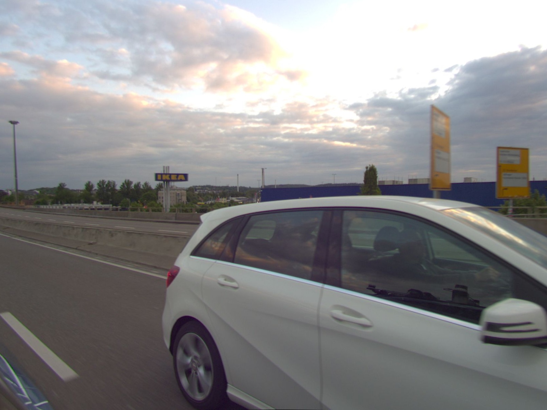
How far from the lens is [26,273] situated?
8.11 metres

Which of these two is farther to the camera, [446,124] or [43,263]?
[446,124]

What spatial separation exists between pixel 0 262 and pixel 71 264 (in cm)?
227

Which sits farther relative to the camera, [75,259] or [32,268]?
[75,259]

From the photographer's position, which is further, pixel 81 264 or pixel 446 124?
pixel 446 124

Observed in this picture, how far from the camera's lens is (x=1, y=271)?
8.43 meters

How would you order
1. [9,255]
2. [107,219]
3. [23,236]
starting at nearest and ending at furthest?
1. [9,255]
2. [23,236]
3. [107,219]

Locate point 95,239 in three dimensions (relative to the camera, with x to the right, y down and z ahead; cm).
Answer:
(-683, 129, 1335)

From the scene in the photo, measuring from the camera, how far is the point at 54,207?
54.0 m

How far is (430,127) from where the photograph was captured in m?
13.9

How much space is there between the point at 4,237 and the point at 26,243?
15.9 feet

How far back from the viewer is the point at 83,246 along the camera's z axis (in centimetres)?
1270

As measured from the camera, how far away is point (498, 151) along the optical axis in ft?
75.3

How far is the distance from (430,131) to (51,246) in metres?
16.2

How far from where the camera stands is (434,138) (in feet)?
50.1

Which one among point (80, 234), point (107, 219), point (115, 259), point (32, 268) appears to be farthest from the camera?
point (107, 219)

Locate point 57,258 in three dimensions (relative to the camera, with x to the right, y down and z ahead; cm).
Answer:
(-645, 157, 1044)

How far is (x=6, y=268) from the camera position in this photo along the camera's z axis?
8.76m

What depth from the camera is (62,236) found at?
16105 millimetres

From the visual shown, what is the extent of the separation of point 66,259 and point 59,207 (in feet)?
161

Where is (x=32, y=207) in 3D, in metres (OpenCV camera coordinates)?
(-46.65, 0.37, 67.69)

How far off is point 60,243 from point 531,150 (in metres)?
28.6

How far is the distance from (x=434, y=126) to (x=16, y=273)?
15926mm
